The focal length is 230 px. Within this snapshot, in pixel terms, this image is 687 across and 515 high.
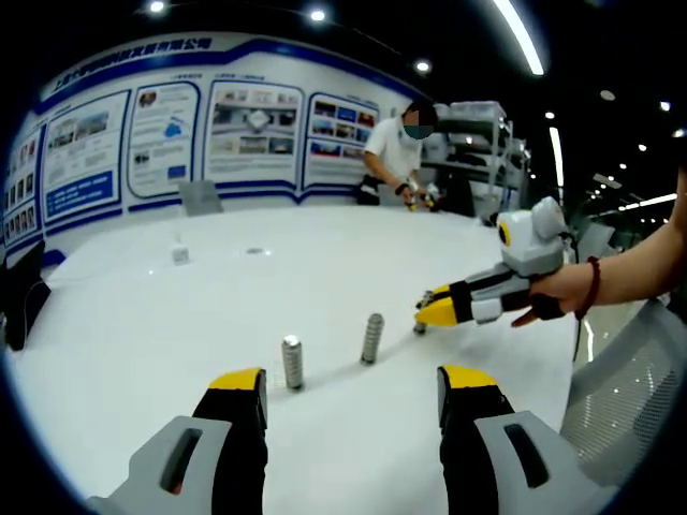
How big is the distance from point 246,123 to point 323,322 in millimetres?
2143

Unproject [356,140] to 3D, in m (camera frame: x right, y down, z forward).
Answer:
(0.101, -1.453, 2.417)

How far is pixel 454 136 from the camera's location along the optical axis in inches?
120.60

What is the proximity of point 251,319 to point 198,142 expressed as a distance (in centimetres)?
204.3

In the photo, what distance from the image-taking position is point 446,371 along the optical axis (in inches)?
3.80

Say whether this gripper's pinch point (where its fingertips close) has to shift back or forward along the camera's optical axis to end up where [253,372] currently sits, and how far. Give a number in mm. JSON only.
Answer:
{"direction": "back", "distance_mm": 23}

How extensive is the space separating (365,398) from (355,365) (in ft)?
0.139

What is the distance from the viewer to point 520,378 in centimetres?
18.3

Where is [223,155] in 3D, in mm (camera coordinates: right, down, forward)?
(-1126, -978, 1675)

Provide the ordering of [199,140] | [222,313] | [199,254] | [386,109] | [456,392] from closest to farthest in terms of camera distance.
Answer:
1. [456,392]
2. [222,313]
3. [199,254]
4. [199,140]
5. [386,109]

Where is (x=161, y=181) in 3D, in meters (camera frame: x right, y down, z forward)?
(-1.635, -0.712, 1.403)

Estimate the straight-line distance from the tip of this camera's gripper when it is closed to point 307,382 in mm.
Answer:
98

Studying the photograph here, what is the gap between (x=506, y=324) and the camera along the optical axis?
28.6cm

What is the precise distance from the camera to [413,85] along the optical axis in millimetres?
2545

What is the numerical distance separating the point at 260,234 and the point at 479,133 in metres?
2.790

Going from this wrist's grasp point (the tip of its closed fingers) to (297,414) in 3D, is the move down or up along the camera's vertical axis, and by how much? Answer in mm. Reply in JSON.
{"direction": "down", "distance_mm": 65}

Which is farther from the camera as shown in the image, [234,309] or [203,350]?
[234,309]

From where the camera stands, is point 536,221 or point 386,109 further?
point 386,109

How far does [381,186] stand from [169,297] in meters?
1.428

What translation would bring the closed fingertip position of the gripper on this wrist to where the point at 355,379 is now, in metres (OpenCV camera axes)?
(0.004, 0.052, 0.082)

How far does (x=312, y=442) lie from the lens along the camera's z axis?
0.130 m

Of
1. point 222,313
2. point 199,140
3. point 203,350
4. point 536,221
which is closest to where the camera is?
point 536,221

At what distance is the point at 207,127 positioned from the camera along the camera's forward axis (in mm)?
1467

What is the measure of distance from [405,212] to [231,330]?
1211mm

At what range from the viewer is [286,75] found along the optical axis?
64.75 inches

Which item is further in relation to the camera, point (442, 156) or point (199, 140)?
point (442, 156)

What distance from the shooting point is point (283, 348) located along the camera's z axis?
0.157 meters
